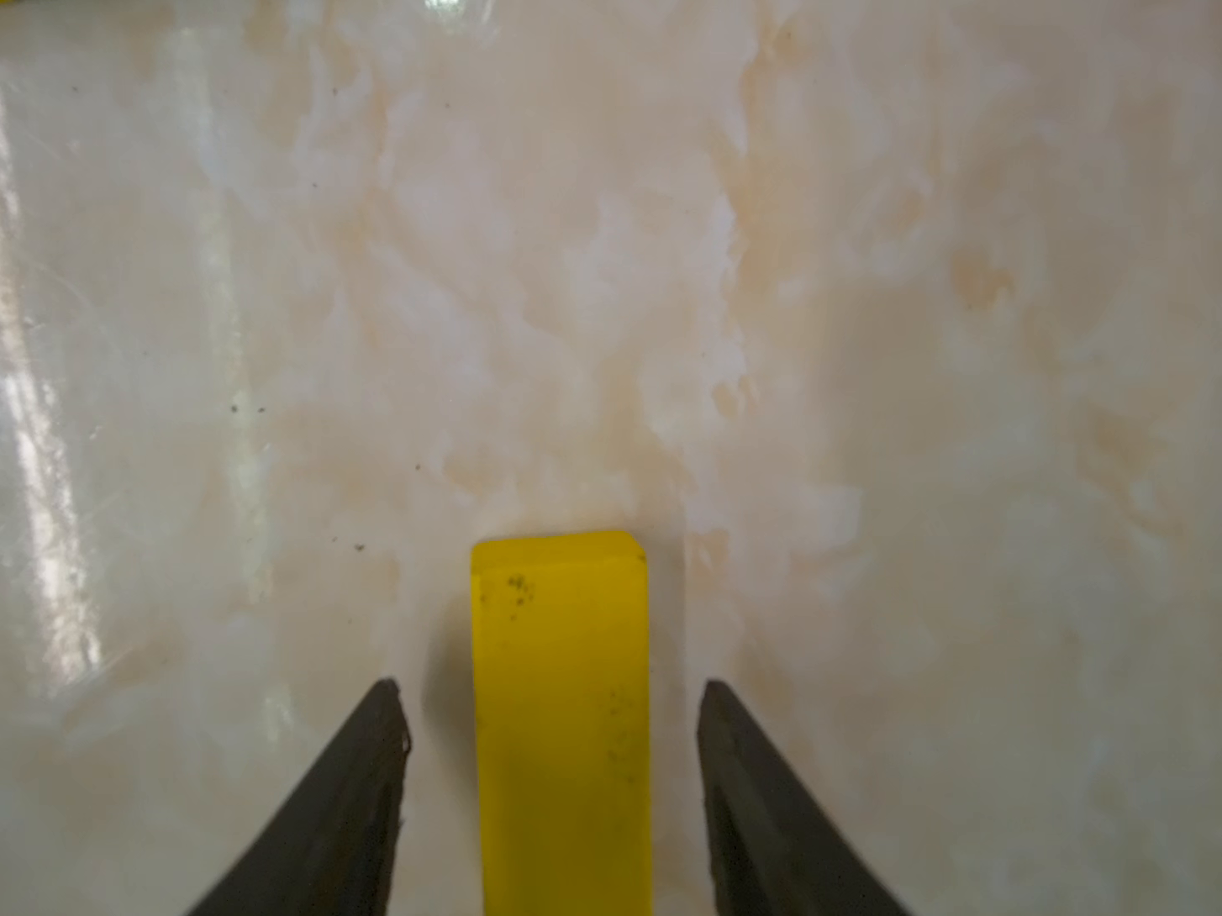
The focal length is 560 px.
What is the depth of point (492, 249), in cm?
10.4
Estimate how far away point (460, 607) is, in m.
0.108
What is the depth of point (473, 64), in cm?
10.0
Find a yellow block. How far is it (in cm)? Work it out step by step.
Pixel: (568, 823)
Edges: (476, 730), (648, 728)
Apparent size = sqrt((648 - 476)**2 + (730 - 728)**2) = 172 px
Real size ~ 2.7 cm
Distance from the camera = focal length * real size / apparent size = 560 * 2.7 / 172 = 8.8 cm
